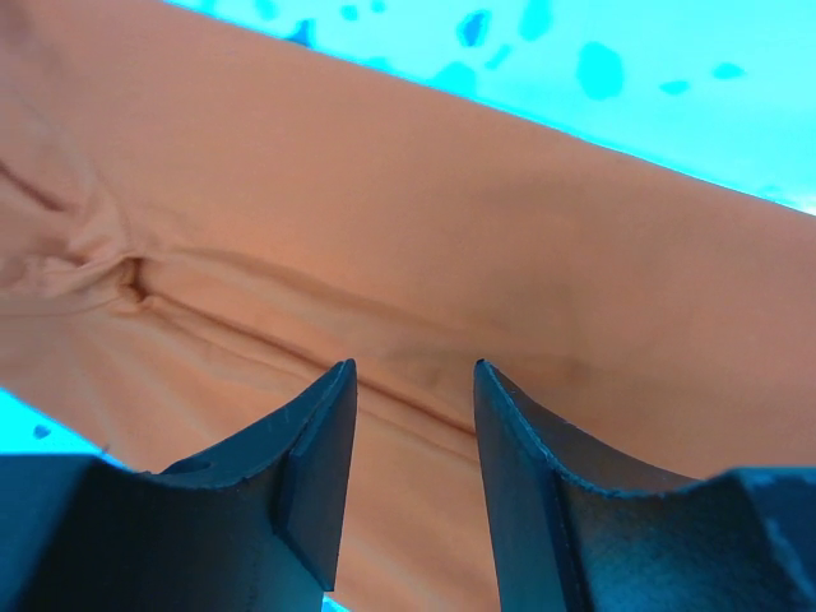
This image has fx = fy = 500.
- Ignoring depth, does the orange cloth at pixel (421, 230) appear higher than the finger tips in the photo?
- yes
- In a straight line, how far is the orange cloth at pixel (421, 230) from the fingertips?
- 0.067m
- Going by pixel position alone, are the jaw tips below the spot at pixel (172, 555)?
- no
